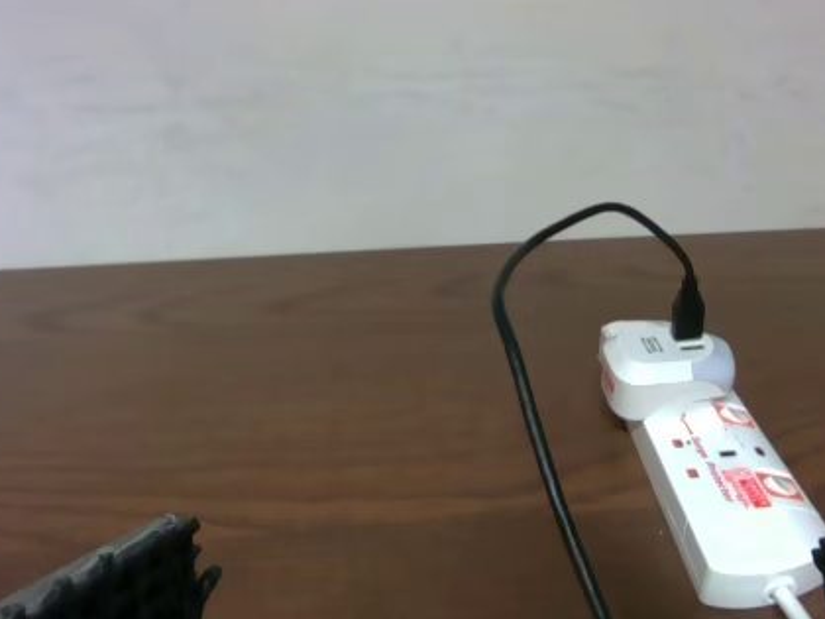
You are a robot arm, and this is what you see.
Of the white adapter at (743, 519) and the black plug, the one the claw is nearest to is the white adapter.
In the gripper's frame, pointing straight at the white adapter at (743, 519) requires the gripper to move down.
